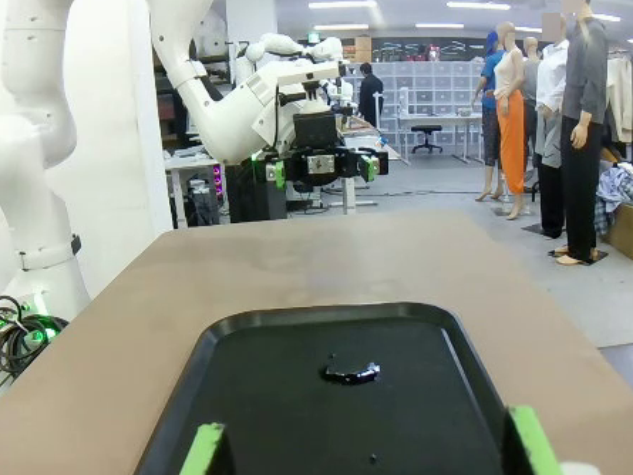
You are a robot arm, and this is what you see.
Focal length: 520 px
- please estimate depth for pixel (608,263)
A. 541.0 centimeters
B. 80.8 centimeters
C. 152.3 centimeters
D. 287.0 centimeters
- D. 287.0 centimeters
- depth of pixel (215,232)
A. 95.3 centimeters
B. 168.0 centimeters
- A. 95.3 centimeters
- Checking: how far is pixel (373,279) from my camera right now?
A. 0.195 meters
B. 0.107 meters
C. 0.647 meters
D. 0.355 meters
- C. 0.647 meters
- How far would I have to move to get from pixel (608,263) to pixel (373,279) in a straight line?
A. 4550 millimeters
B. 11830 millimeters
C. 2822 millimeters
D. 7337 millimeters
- C. 2822 millimeters
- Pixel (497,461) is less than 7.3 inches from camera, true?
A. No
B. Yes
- A. No
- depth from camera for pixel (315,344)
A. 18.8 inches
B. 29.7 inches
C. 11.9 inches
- A. 18.8 inches
